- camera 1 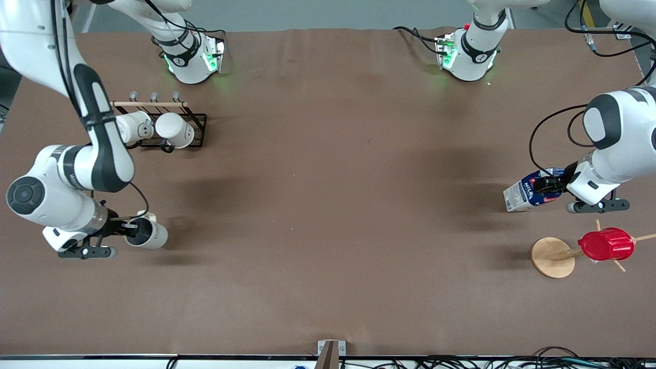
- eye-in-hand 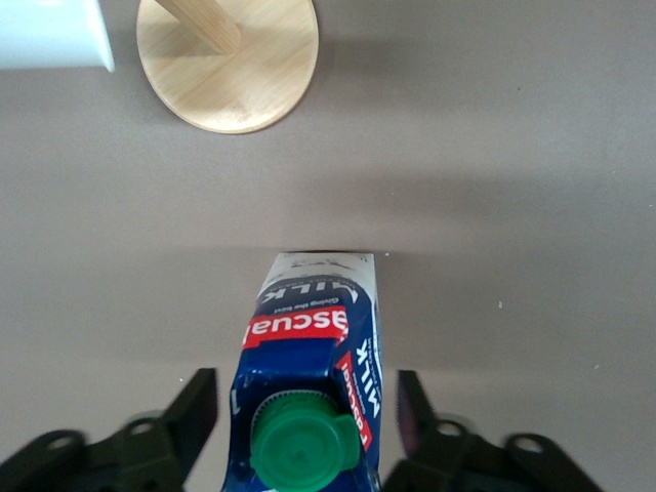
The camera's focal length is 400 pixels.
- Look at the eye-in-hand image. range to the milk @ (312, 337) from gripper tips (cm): 4
